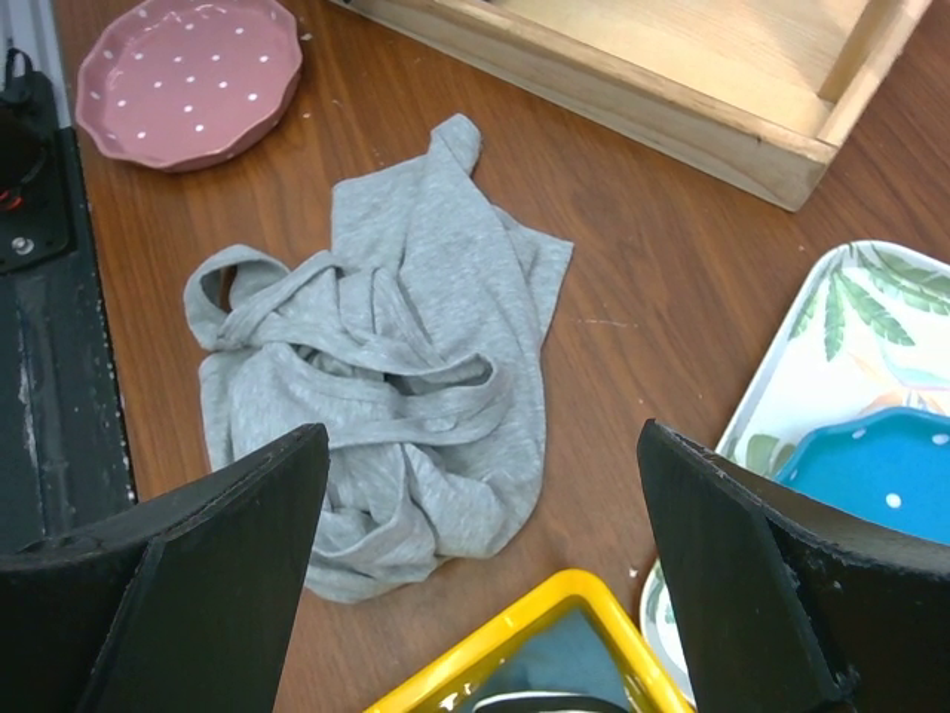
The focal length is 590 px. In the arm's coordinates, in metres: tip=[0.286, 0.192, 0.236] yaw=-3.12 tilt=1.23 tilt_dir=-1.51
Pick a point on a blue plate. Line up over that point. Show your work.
Blue plate: pixel (879, 467)
Spot straight below the gripper: (521, 517)
Gap right in the image: about 0.205 m
Gap up in the image: about 0.026 m
Image right, in the arm's axes = (cos(yaw), sin(yaw)) = (cos(-3.12), sin(-3.12)) = (-1.000, -0.022)
Image up, in the arm's axes = (-sin(yaw), cos(yaw)) = (0.022, -1.000)
Move = gap right * image right + gap up * image up = 0.205 * (-1.000, -0.022) + 0.026 * (0.022, -1.000) = (-0.204, -0.031) m
Goal = tip + move = (0.286, 0.192) + (-0.204, -0.031) = (0.082, 0.161) m
Length of the move = sqrt((-0.204)^2 + (-0.031)^2) = 0.206 m
Lined up before moving (within 0.02 m)? 0.206 >= 0.02, so no
